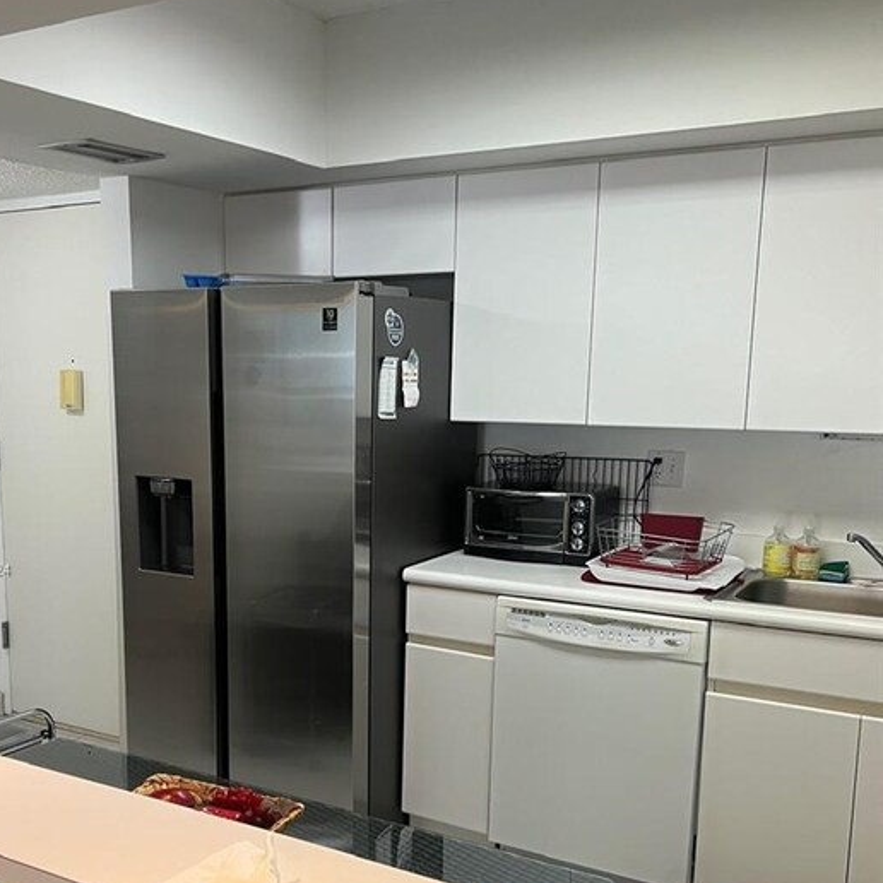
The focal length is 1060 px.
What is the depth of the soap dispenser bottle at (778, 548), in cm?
319.9
